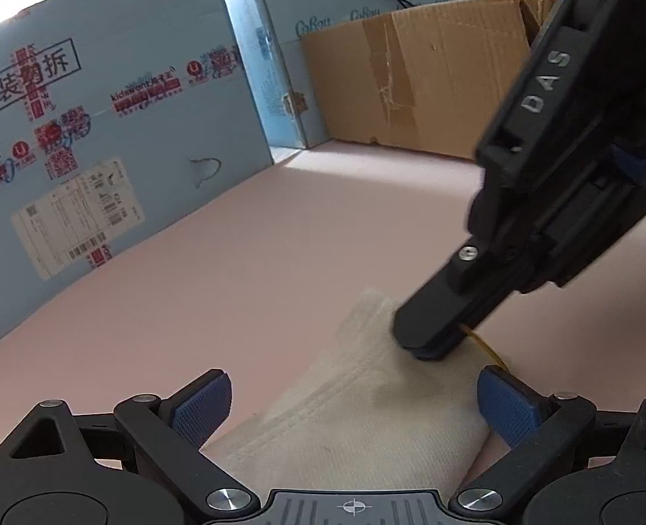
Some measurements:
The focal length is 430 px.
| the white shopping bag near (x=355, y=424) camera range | 14 cm. |
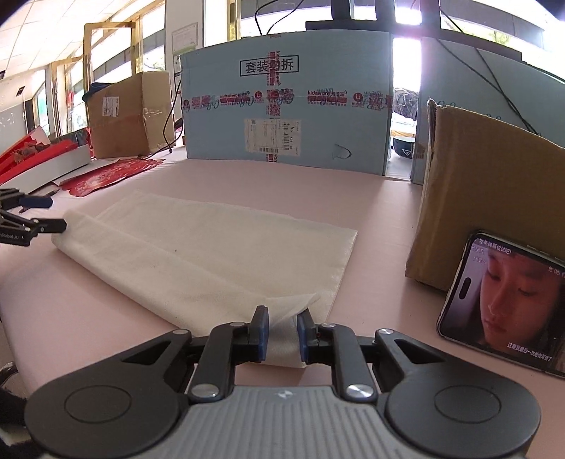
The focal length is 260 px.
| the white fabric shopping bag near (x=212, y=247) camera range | 25 cm. |
